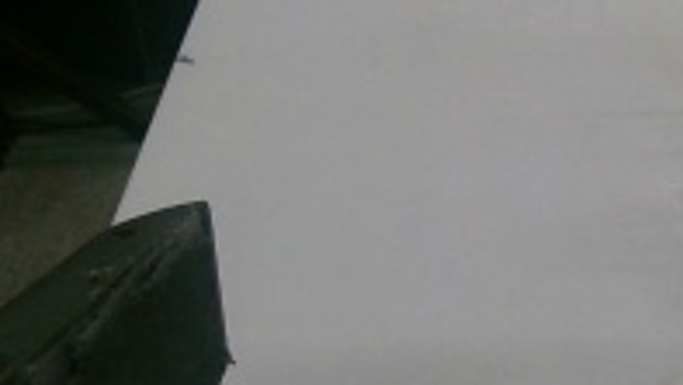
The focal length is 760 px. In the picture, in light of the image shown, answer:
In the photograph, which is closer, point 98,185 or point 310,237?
point 310,237

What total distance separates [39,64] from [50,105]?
0.520 ft

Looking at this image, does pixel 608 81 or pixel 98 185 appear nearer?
pixel 608 81

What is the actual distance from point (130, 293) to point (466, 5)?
0.982ft

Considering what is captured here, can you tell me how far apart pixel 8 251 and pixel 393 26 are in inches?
43.36

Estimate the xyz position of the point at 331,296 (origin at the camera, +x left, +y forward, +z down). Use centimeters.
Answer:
(0.2, 21.6, 2.9)

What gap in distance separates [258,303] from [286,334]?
1.5 cm

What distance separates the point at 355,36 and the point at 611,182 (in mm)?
138

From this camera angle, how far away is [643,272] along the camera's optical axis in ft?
0.688

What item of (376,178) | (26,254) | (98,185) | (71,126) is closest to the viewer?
(376,178)

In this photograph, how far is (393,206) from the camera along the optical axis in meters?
0.244

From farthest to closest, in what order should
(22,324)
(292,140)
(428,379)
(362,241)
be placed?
(292,140), (362,241), (428,379), (22,324)

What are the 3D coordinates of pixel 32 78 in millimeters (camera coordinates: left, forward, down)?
(542, 1498, -204)

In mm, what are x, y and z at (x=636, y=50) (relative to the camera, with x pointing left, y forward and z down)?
(-126, 307, -61)

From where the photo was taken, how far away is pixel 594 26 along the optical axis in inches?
12.82

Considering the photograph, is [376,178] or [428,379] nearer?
[428,379]

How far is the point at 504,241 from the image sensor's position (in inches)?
8.88

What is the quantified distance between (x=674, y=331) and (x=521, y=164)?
3.27 inches

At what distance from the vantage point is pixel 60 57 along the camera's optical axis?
146.2 centimetres

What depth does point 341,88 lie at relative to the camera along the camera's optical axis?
0.301m

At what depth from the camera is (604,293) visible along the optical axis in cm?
20.5

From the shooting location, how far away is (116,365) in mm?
74

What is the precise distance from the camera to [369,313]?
0.687 ft
